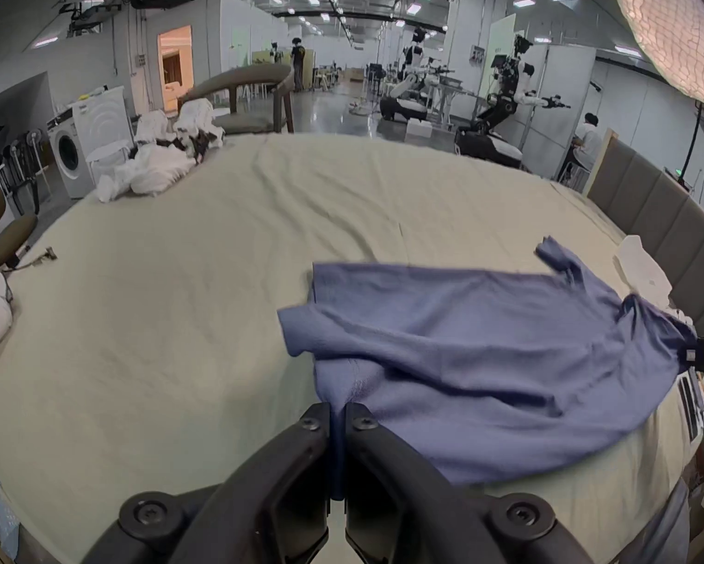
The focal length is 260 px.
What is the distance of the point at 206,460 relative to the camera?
168 millimetres

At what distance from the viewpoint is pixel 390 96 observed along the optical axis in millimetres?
3338

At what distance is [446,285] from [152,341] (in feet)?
1.210

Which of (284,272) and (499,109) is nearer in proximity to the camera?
(284,272)

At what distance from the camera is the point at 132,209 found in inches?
17.22

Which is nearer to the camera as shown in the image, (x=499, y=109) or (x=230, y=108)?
(x=230, y=108)

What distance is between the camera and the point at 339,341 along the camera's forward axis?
19.9 cm

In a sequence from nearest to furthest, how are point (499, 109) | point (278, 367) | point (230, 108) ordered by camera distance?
1. point (278, 367)
2. point (230, 108)
3. point (499, 109)

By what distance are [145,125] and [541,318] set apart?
1.141 meters

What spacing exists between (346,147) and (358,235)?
480 millimetres

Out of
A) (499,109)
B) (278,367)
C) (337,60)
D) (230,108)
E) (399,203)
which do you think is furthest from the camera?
(337,60)

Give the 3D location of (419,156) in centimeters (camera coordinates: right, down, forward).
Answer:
(22.2, -40.5, 77.1)

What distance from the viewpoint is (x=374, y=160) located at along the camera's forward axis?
2.225 ft

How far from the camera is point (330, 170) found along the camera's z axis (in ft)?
1.948

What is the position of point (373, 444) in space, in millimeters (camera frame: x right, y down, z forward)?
(7, 52, 73)

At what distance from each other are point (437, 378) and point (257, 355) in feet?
0.581

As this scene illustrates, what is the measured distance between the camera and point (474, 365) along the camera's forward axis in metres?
0.235

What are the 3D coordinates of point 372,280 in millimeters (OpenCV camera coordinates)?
(25, -2, 321)

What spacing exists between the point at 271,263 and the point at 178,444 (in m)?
0.251

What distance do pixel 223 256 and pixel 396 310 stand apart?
0.253 metres

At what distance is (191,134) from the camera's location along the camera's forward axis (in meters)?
0.610

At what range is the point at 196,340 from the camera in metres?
0.251

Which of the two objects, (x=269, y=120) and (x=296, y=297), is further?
(x=269, y=120)
